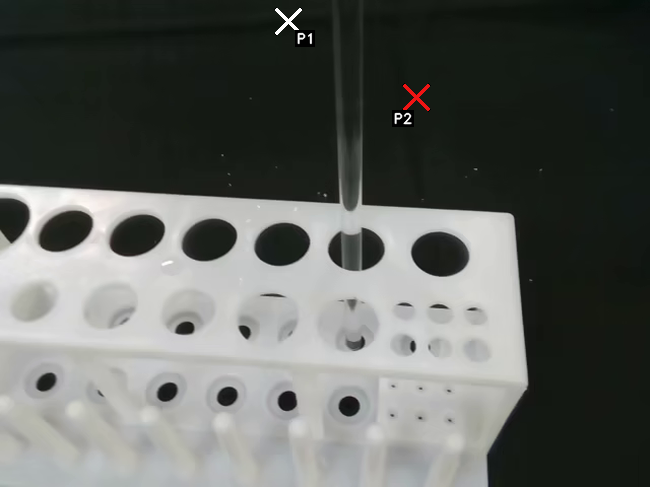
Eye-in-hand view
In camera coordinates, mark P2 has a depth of 40.5 centimeters.
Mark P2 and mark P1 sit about 11.9 centimeters from each other.
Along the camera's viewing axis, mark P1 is 45.3 centimeters out.
